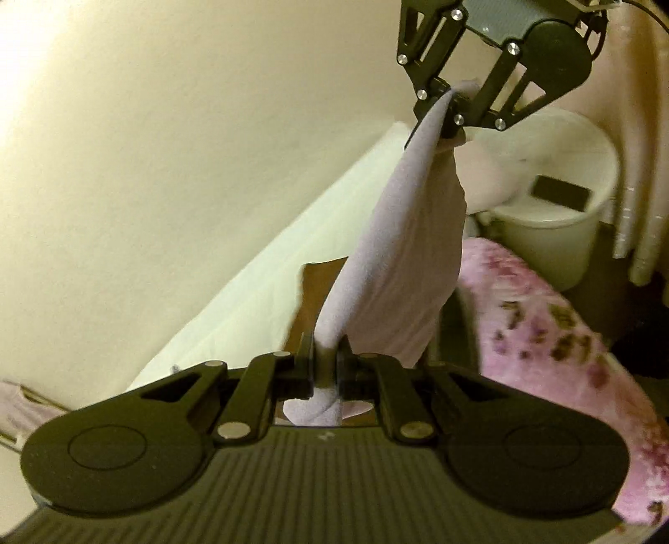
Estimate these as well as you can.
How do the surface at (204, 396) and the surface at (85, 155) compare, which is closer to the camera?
surface at (204, 396)
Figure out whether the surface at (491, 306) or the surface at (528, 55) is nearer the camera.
surface at (528, 55)
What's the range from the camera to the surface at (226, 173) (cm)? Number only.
67.5
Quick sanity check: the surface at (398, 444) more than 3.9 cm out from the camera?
Yes
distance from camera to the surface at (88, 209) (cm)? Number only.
57.7
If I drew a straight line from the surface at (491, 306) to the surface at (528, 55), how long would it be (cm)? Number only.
61.1
